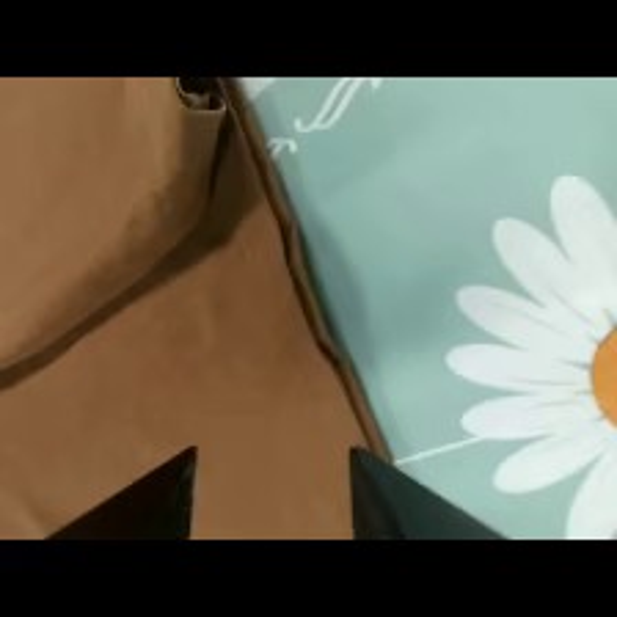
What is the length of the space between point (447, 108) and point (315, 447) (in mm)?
131

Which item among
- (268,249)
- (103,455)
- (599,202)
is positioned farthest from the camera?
(103,455)

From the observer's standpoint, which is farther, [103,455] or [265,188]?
[103,455]

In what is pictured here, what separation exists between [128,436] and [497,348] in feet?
0.621

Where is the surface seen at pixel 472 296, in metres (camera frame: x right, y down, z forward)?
(0.063, -0.014, 0.195)

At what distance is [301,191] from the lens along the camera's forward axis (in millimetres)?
217

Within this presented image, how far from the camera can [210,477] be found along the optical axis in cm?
28.9

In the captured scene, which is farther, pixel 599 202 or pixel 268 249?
pixel 268 249

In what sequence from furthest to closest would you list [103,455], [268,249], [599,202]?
[103,455]
[268,249]
[599,202]

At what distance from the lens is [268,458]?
10.38 inches

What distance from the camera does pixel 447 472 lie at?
0.219m

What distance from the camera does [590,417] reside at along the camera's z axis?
0.186 m

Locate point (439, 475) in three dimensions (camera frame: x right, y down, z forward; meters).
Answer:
(0.060, 0.046, 0.221)

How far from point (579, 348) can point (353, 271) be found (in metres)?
0.074

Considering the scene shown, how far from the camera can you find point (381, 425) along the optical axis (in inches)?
9.01

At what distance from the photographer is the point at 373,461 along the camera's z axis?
0.180 m

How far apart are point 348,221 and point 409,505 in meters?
0.100

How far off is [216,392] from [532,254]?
0.140 meters

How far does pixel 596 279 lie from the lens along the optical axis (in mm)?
174

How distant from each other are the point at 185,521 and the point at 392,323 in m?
0.094

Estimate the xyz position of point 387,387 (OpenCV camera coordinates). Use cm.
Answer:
(4.2, 1.6, 22.2)

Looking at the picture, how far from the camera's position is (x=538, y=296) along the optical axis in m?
0.184

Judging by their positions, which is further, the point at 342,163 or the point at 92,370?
the point at 92,370
